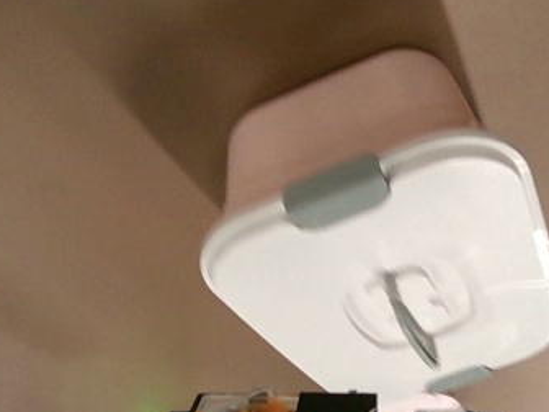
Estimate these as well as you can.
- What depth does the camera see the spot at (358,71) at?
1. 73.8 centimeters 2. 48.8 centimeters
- 2
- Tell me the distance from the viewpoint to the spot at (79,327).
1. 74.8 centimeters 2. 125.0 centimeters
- 1
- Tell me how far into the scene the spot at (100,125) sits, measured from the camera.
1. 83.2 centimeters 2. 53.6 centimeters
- 2
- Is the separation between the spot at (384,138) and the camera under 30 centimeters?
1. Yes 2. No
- 2
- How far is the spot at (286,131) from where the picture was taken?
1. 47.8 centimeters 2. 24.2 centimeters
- 1
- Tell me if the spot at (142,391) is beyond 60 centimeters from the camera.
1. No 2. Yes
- 2
